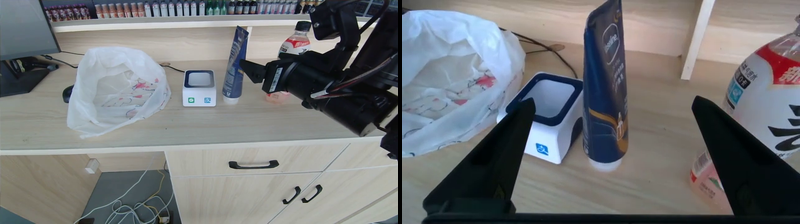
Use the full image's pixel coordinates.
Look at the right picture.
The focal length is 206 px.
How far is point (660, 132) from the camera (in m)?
0.315
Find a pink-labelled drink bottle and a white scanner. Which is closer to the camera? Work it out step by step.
Pink-labelled drink bottle: at (768, 124), depth ≈ 14.0 cm
White scanner: at (547, 115), depth ≈ 26.5 cm
Compare the depths: 14.0 < 26.5
Answer: pink-labelled drink bottle
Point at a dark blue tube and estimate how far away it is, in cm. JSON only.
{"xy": [603, 87], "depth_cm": 16.6}
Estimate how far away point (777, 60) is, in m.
0.130
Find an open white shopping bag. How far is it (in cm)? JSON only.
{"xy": [452, 81], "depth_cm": 44.7}
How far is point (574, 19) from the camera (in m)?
0.525
